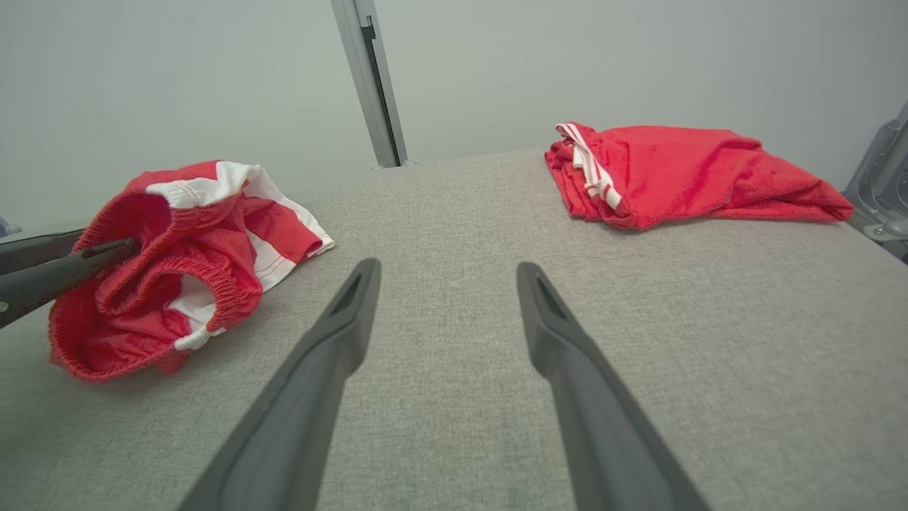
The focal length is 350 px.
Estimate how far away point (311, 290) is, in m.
0.25
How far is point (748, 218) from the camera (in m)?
0.26
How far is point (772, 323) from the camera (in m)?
0.19
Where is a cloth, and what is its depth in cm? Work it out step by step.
Position in the image: (225, 235)
Opposite edges: (110, 201), (219, 333)
Size in the image = √((219 - 110)² + (333 - 201)²) = 171 px
Physical size ≈ 9.5 cm
Depth = focal length × physical size / size in the image = 350 × 9.5 / 171 = 19.4 cm
